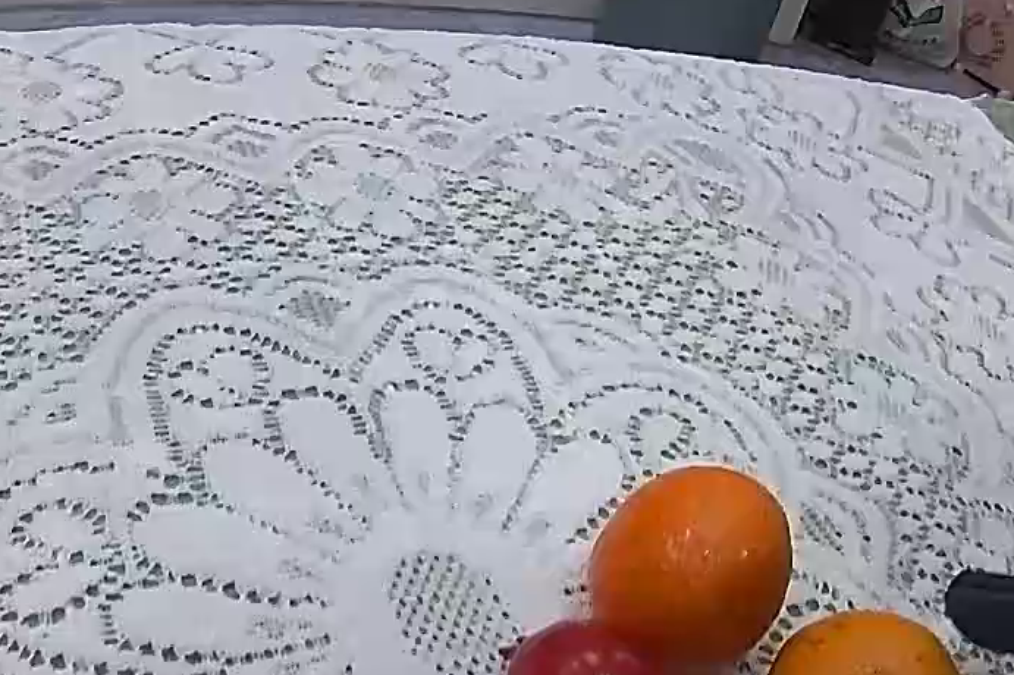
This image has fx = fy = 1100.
Operator: Would tapping the orange at x=688, y=567 from the left move it closer to the middle of the image?
Robot: no
Operator: Scanning this image left to right, as in English, would you reach the orange at x=688, y=567 before or after the centre?
Robot: after
